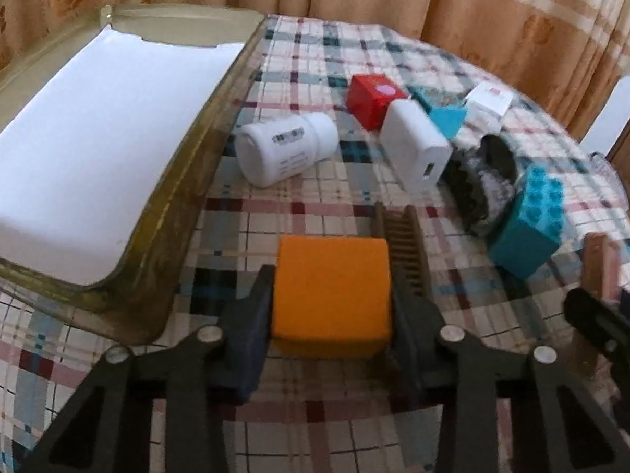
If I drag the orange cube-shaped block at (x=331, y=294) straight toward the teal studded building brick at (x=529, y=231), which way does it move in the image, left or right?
right
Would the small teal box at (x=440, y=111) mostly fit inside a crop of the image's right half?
yes
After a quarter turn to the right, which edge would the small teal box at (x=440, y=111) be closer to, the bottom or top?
bottom
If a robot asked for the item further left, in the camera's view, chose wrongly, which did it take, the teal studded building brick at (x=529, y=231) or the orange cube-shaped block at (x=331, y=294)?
the teal studded building brick
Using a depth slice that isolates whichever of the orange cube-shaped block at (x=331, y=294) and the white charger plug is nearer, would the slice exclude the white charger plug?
yes
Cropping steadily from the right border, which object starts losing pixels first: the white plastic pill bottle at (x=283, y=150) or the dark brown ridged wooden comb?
the dark brown ridged wooden comb
